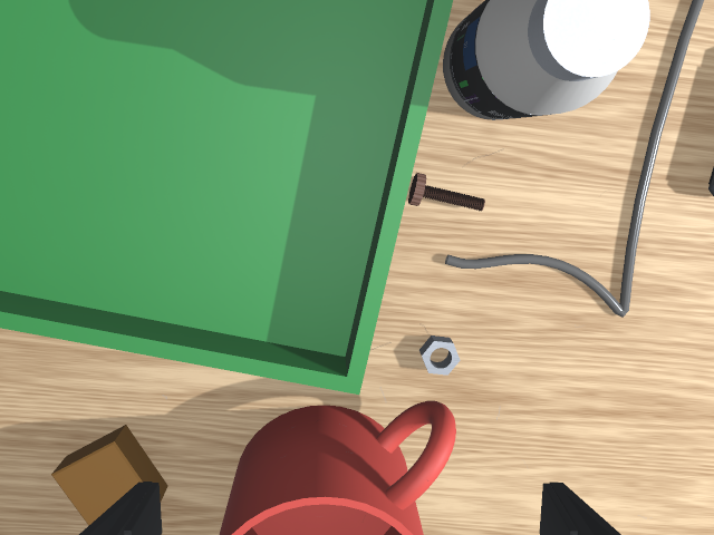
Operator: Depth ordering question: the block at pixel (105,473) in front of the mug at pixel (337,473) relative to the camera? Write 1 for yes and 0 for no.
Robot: 0
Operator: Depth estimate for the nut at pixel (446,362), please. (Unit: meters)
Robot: 0.285
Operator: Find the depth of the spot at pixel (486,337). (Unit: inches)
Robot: 11.4
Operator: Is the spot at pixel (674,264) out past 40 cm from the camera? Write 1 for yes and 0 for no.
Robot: 0
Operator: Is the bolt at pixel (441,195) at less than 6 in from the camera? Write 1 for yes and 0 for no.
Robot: 0
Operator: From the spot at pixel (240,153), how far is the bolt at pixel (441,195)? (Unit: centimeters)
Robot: 9.0
